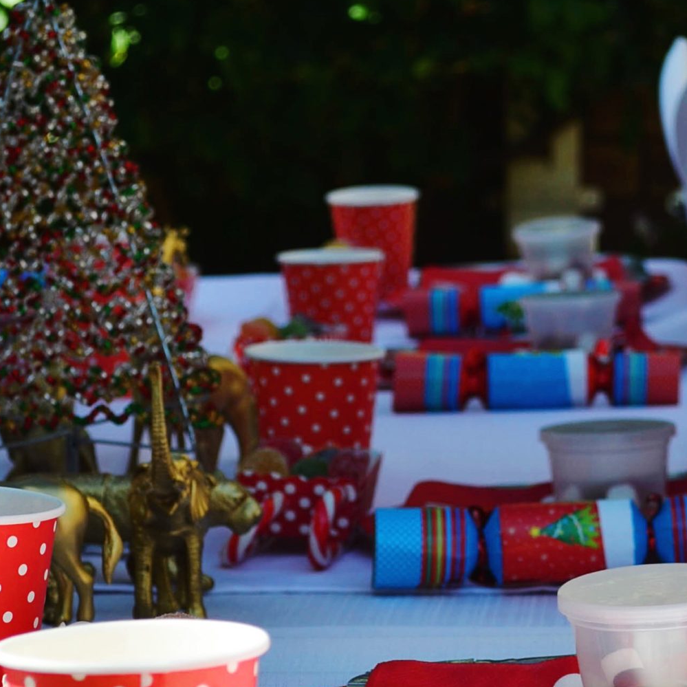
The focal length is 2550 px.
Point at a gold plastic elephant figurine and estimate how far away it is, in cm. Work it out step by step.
Location: (168, 522)
Endpoints: (157, 364), (171, 612)
Size in pixels = sqrt((171 - 157)^2 + (612 - 364)^2) = 248 px
Real size ≈ 11.9 cm
Depth = focal length * real size / size in pixels = 2550 * 11.9 / 248 = 122.4 cm
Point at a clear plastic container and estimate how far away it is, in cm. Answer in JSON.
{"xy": [663, 644], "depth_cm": 99.1}
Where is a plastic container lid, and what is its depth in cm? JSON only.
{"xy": [657, 595], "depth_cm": 99.4}
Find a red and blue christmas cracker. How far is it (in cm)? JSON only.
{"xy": [558, 539], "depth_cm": 129.8}
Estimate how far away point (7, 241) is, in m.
1.320
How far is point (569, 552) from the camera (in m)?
1.295
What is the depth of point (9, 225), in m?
1.301
